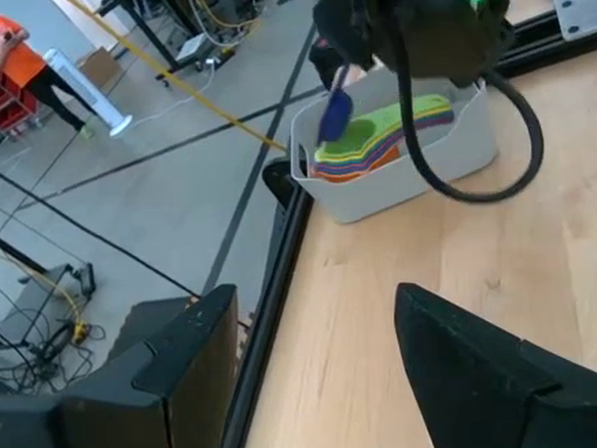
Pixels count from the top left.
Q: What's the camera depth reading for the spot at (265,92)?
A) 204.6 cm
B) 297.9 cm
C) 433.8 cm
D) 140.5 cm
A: B
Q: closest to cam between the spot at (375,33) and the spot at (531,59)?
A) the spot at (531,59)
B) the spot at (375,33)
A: B
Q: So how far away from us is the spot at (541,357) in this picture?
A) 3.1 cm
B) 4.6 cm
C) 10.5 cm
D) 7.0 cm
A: D
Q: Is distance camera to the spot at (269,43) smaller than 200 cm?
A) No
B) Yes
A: A
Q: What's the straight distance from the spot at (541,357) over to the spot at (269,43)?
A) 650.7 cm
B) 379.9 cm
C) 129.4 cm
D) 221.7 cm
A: B
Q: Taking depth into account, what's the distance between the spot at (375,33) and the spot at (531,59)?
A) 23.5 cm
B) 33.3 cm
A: B
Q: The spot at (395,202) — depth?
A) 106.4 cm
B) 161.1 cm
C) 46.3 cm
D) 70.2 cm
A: C
